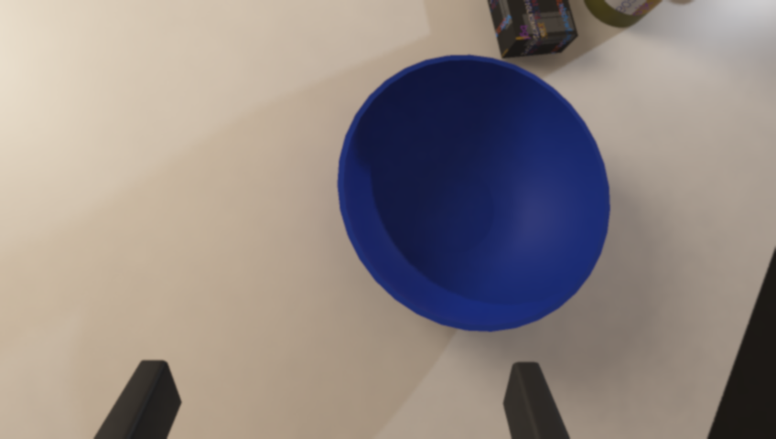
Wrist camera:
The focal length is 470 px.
In which lateral direction, left or right, does the bowl near 473,193 sit relative to the gripper? Reply in plain English.
To bring the tool in line with the bowl near 473,193, nudge it right.
In which lateral direction, left or right, does the box near 532,26 sit relative to the gripper? Reply in plain English.
To bring the tool in line with the box near 532,26, nudge it right.
In which lateral direction, left or right, does the point at 761,120 sit relative to the gripper? Reply in plain English.
To bring the tool in line with the point at 761,120, nudge it right.
In which lateral direction, left or right, does the point at 539,240 sit relative to the gripper? Reply in plain English.
To bring the tool in line with the point at 539,240, nudge it right.
In which lateral direction, left or right, does the point at 275,186 sit relative to the gripper? Reply in plain English.
To bring the tool in line with the point at 275,186, nudge it left.
What's the approach distance from the fingertips to the point at 761,120? No need to be exact. Reply in plain English.
The approach-axis offset between the TCP and the point at 761,120 is 9 inches.
